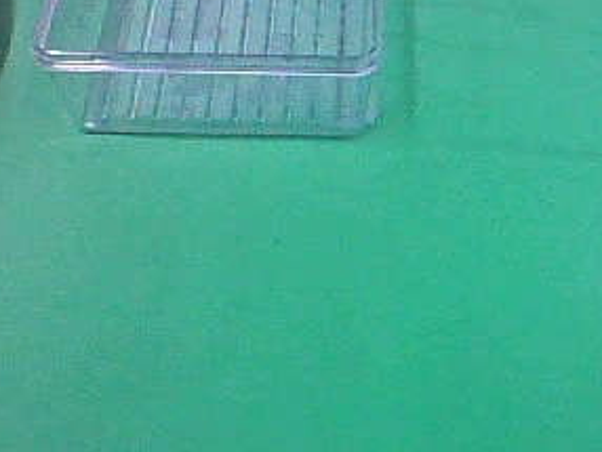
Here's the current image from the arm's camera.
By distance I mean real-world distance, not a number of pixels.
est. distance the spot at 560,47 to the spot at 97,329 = 23.2 cm.
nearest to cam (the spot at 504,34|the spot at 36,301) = The spot at 36,301.
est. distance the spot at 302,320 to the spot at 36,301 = 9.6 cm.
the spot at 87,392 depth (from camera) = 36.5 cm.
